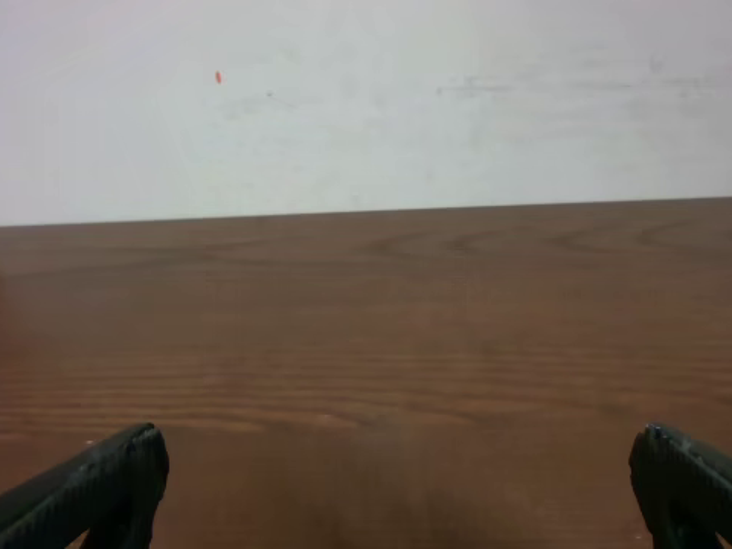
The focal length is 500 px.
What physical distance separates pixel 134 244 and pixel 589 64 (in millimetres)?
552

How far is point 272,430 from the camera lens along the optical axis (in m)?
0.325

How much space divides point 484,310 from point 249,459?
0.223 metres

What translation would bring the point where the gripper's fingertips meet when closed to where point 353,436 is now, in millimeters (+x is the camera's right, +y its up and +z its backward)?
(-14, -69, -219)

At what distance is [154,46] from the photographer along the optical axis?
1.790ft

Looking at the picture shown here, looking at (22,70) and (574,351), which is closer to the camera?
(574,351)

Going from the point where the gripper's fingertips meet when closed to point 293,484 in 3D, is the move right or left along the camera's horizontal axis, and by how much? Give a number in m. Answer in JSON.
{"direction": "left", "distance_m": 0.047}

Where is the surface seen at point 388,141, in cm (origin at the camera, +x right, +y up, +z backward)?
(2.7, 15.7, -58.3)

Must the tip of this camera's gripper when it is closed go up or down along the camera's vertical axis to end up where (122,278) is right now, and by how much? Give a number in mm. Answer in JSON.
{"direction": "up", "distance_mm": 30}

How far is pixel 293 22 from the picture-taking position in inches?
20.72

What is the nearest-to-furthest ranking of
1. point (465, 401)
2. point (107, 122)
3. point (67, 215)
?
point (465, 401) → point (107, 122) → point (67, 215)

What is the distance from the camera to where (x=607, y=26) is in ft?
1.681

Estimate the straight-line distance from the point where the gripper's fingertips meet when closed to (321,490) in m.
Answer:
0.210

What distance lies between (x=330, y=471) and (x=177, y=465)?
0.307 feet

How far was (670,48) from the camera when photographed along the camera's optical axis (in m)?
0.519

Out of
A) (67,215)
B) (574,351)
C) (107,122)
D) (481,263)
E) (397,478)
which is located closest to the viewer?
(397,478)

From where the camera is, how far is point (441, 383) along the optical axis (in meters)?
0.349

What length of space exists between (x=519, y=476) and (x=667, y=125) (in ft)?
1.604

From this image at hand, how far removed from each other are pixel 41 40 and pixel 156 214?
0.213m

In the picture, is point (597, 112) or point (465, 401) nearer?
point (465, 401)

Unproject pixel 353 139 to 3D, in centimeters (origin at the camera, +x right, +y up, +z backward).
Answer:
(-1.4, 15.8, -58.4)

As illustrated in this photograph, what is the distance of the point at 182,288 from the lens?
0.491 metres

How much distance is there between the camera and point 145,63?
0.554m

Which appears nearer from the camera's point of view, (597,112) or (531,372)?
(531,372)

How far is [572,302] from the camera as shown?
0.420 metres

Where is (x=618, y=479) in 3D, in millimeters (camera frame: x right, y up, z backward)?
(143, -116, -268)

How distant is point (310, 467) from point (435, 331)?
0.153 meters
